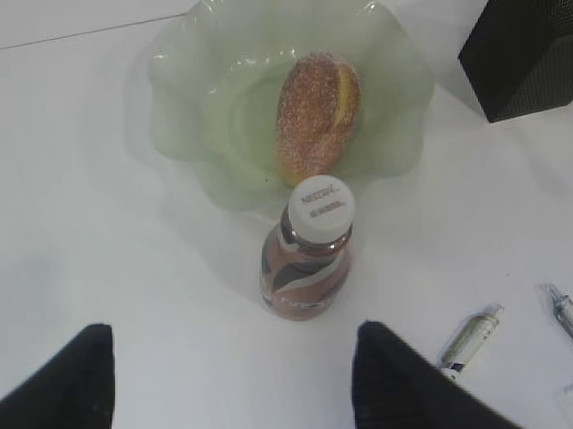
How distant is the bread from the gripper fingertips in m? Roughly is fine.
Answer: 0.31 meters.
